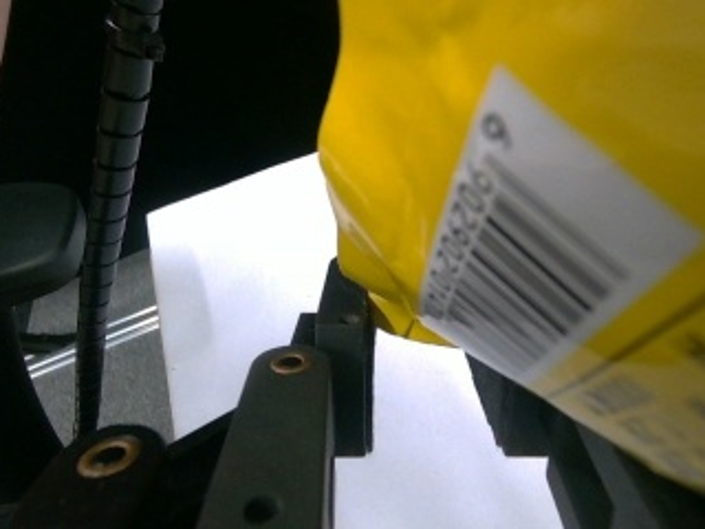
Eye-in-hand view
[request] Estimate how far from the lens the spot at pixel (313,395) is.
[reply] Its depth is about 7.0 centimetres.
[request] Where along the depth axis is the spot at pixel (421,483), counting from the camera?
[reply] That's 20.4 centimetres.
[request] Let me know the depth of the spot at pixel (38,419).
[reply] About 32.5 centimetres.
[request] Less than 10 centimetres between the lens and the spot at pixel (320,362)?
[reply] yes
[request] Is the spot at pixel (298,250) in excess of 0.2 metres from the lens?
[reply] yes
